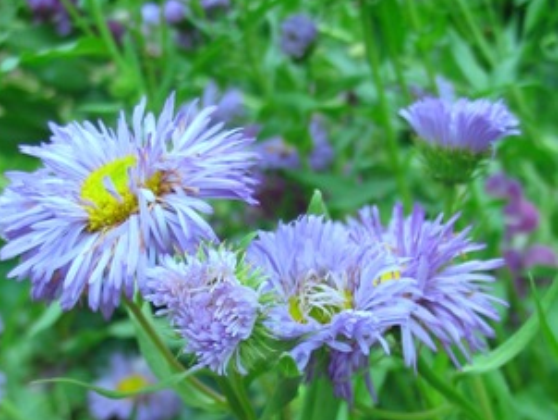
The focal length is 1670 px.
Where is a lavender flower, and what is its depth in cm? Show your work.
Pixel: (117, 202)
Endpoints: (2, 258), (242, 135)
Size in pixels = sqrt((242 - 2)^2 + (258 - 135)^2) = 270 px
Real size ≈ 4.5 cm
Distance = focal length * real size / size in pixels = 1670 * 4.5 / 270 = 27.8 cm
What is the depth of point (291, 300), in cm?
27.6
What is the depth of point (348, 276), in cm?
27.5
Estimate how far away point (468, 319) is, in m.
0.278
